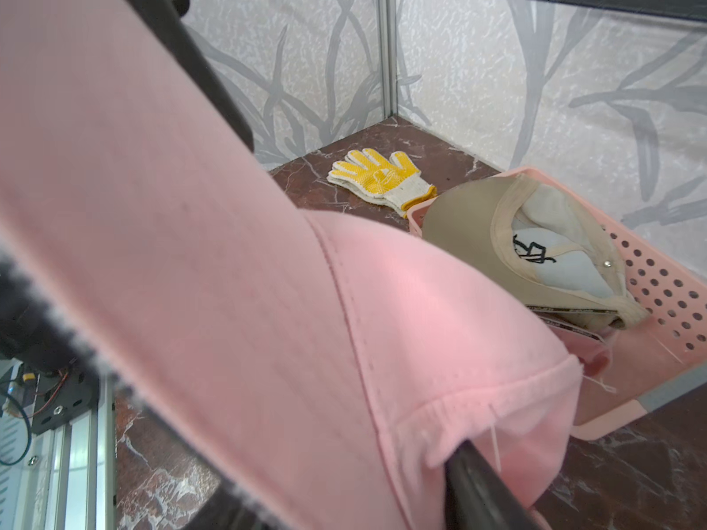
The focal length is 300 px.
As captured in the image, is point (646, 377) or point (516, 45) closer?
point (646, 377)

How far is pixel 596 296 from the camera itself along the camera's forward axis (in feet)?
0.970

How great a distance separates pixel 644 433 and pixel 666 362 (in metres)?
0.082

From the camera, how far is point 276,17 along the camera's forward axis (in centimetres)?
60.1

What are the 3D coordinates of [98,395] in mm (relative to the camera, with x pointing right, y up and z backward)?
(-332, -159, -393)

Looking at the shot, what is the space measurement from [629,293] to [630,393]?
98mm

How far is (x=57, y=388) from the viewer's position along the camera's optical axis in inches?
15.46

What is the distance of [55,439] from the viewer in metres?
0.365

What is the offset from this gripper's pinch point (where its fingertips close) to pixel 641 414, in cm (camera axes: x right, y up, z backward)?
(22.0, -5.6, -13.0)

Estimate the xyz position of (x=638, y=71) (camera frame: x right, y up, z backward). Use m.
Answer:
(0.360, 0.227, -0.371)

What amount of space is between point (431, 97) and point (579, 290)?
0.558m

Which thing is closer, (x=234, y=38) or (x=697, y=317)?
(x=697, y=317)

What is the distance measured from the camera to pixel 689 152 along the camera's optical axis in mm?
361

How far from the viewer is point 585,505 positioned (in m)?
0.258

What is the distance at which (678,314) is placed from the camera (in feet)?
1.011

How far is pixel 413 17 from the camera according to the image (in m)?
0.636

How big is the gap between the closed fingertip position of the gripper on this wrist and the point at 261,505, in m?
0.051

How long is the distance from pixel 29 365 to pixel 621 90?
853 mm

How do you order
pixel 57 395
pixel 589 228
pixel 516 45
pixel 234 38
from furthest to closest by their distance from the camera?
1. pixel 234 38
2. pixel 516 45
3. pixel 57 395
4. pixel 589 228

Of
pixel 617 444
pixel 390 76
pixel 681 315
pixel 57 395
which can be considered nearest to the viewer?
pixel 617 444

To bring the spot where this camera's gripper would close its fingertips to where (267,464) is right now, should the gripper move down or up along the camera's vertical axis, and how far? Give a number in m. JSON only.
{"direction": "up", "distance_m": 0.020}

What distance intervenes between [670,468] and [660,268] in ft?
0.594

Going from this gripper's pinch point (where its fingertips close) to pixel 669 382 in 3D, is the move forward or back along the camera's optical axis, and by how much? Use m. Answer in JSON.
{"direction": "forward", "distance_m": 0.140}

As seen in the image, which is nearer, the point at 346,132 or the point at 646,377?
the point at 646,377

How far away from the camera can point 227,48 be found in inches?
23.23

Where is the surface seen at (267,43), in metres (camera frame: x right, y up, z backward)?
(-0.176, 0.425, -0.618)

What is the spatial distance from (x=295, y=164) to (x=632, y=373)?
2.176 ft
